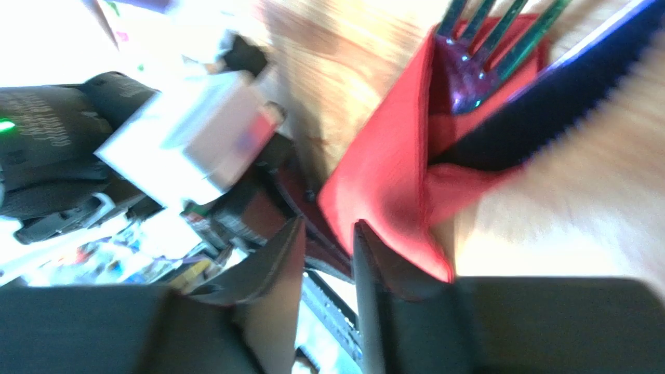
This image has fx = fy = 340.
left/right distance from the fingertips to the napkin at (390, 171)
A: right: 0.025 meters
B: left: 0.025 meters
Answer: A
left/right distance from the fingertips to the purple fork
A: left: 0.040 meters
B: right: 0.040 meters
Answer: B
left/right distance from the fingertips to the blue knife
A: right: 0.056 meters
B: left: 0.056 meters
Answer: A
Please estimate how far the napkin lies ahead of the gripper tips along its pointing axis. Report lengths in m.
Answer: 0.006 meters
